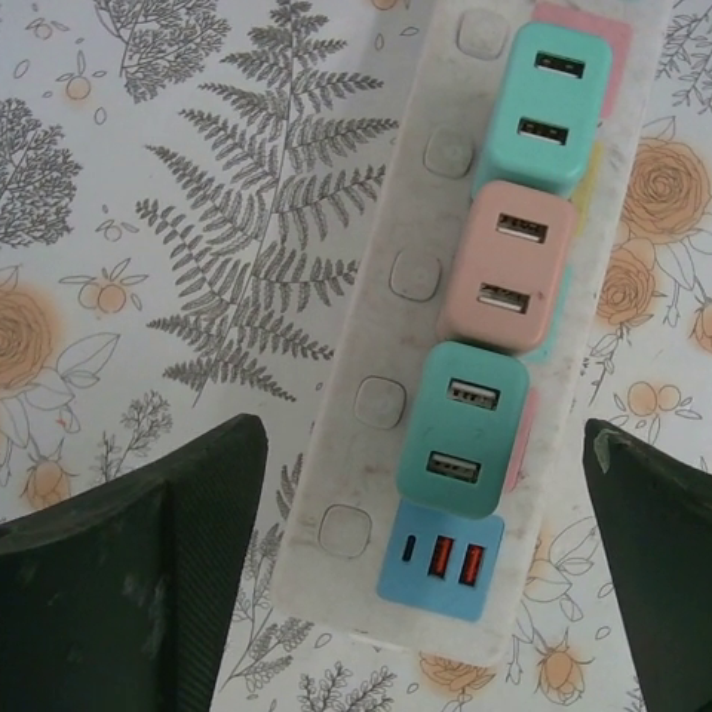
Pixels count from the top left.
**Question:** In image coordinates, is the white socket strip located right or left of the teal plug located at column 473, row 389?
**Answer:** left

**Question:** In the photo, does the white socket strip lie right or left of the blue outlet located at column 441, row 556?
**Answer:** left

**Question:** Starting at the blue outlet in the picture, would you move down or up to reach the teal plug?
**Answer:** up

**Question:** Answer down or up: on screen, which way is the white socket strip from the teal plug?
**Answer:** down

